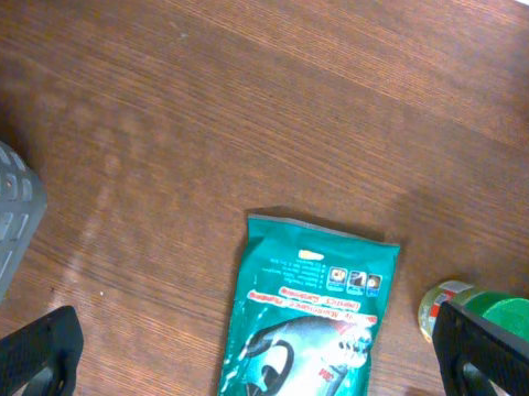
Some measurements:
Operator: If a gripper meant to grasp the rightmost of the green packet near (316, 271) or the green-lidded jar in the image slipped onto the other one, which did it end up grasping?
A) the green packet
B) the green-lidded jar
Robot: A)
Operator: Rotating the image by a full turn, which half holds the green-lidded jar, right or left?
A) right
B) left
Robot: A)
